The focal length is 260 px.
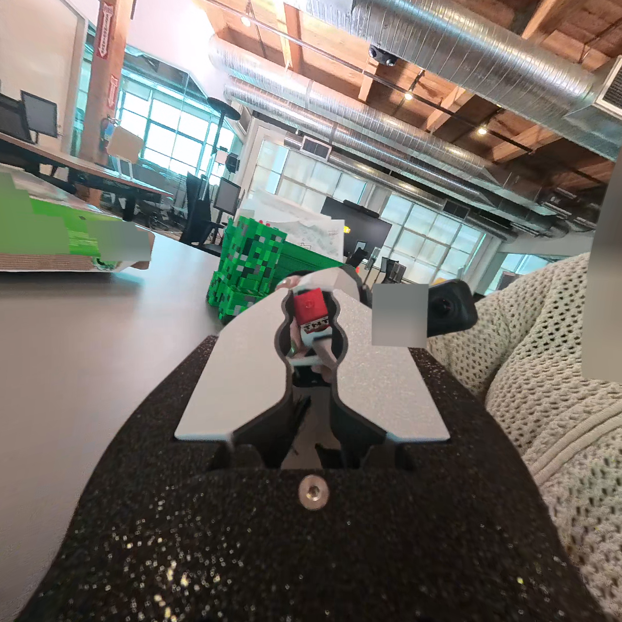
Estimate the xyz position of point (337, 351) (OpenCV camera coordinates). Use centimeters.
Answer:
(1.0, 1.6, 10.4)

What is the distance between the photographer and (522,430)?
0.727 feet

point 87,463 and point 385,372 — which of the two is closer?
point 385,372

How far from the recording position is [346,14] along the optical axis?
83.93 inches

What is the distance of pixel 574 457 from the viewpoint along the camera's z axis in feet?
0.591

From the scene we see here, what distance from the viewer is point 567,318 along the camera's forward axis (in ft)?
0.829

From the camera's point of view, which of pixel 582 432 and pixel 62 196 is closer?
pixel 582 432

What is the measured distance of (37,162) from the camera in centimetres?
187.1

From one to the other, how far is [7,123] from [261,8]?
3.376m

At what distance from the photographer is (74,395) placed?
17.4 cm

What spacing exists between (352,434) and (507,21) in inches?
155.80

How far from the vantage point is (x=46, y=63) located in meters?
3.304

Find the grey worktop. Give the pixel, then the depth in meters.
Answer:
(101, 336), 0.239 meters

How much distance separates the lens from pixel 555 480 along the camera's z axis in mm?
182

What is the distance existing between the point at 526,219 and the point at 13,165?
684.0cm

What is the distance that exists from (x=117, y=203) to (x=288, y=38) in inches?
144.98

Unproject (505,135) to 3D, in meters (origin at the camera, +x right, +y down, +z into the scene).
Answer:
(2.890, -2.601, 3.877)

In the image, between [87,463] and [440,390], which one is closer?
[440,390]
